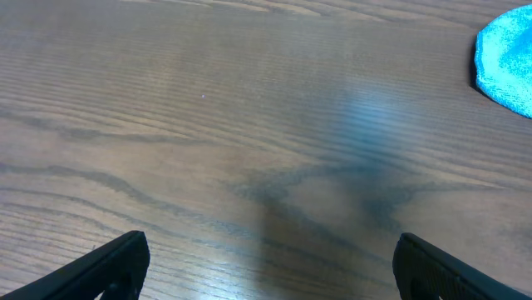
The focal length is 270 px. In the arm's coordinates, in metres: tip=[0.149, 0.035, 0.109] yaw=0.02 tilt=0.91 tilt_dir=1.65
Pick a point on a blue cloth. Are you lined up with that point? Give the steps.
Blue cloth: pixel (503, 54)
Spot straight below the gripper: (277, 264)
Offset right in the picture ≈ 0.214 m
Offset up in the picture ≈ 0.182 m
Picture right, in the arm's axes = (cos(yaw), sin(yaw)) = (cos(0.02), sin(0.02)) = (1.000, 0.020)
Picture up, in the arm's axes = (-sin(yaw), cos(yaw)) = (-0.020, 1.000)
Move = offset right * picture right + offset up * picture up = 0.214 * (1.000, 0.020) + 0.182 * (-0.020, 1.000) = (0.210, 0.186) m
Target = tip + move = (0.149, 0.035) + (0.210, 0.186) = (0.359, 0.221) m
Length of the move = sqrt(0.210^2 + 0.186^2) = 0.281 m
Lined up (within 0.02 m)? 0.281 >= 0.02, so no
